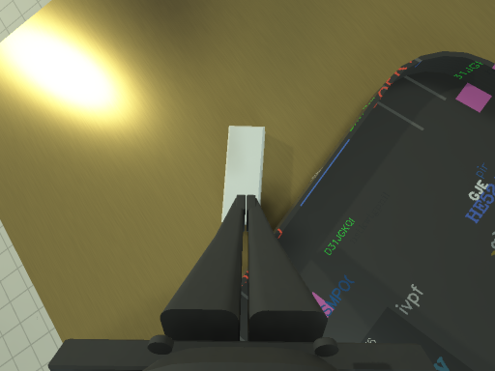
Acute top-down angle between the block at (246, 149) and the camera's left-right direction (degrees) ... 86
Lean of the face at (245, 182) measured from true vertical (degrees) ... 90
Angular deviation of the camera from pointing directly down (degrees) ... 8
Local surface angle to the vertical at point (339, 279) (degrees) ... 90
